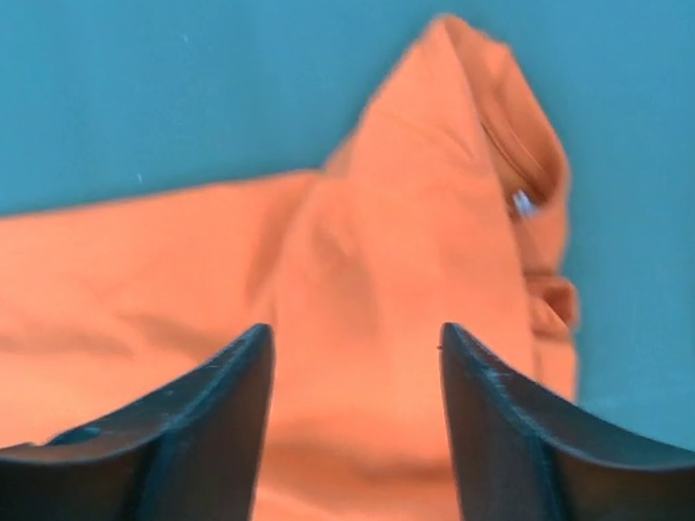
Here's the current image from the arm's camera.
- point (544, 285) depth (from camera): 9.9 in
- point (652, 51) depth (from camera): 10.4 in
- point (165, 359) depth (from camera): 11.5 in
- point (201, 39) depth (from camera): 11.4 in
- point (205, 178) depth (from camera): 11.5 in
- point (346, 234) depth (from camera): 9.8 in
